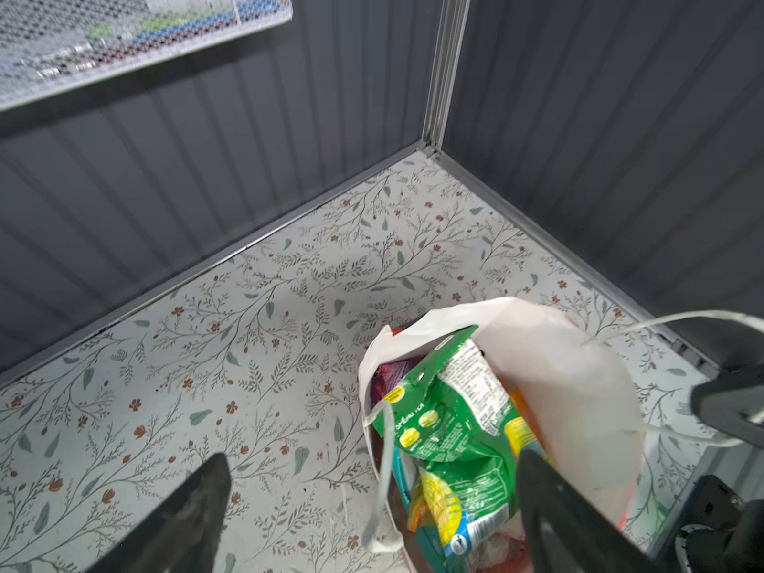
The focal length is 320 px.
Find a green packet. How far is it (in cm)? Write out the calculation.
Pixel: (462, 430)
Edge pixels: (419, 465), (518, 412)
Apparent span = √((518 - 419)² + (465 - 412)²) = 112 px
Physical span ≈ 9.7 cm
Depth = focal length × physical span / apparent span = 320 × 9.7 / 112 = 27.7 cm
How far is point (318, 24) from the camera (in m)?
0.48
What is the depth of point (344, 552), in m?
0.39
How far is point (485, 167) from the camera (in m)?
0.74
